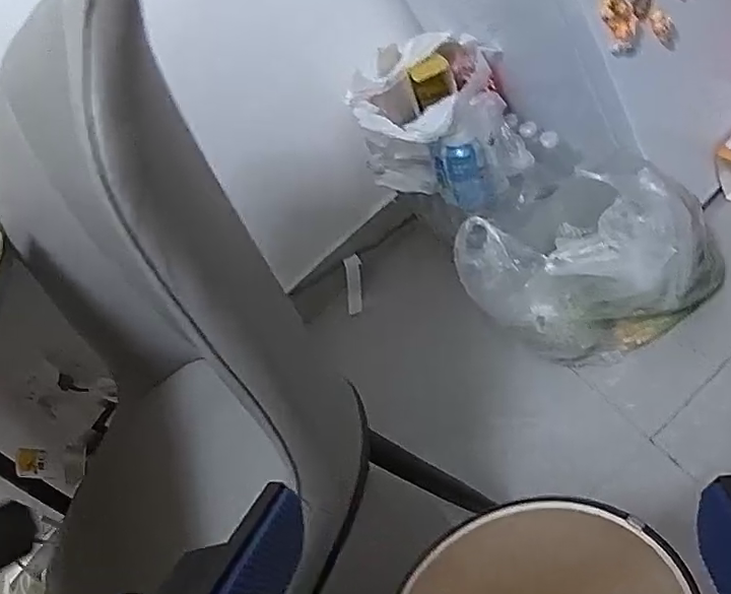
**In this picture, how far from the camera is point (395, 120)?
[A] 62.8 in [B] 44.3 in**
[B] 44.3 in

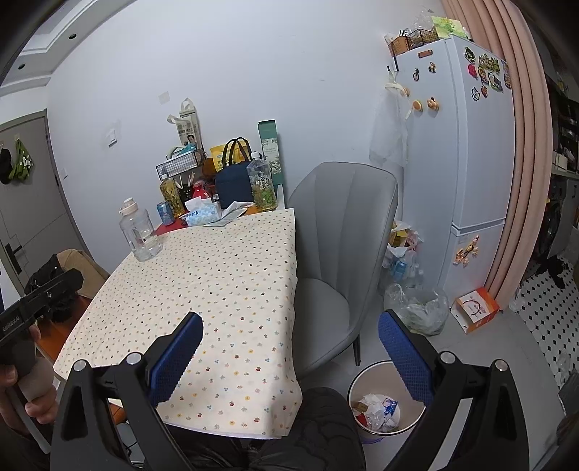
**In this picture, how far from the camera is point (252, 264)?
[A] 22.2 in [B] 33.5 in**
[A] 22.2 in

